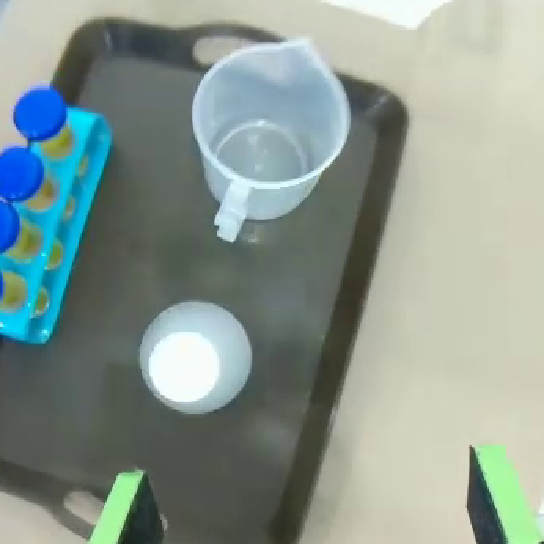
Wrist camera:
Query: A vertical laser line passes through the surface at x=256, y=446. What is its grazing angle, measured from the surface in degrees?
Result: 90 deg
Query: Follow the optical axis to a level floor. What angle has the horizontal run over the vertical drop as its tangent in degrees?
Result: 7 deg
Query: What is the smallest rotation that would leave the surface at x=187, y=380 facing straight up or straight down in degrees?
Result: 7 deg
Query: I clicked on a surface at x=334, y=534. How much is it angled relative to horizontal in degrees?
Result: 0 deg
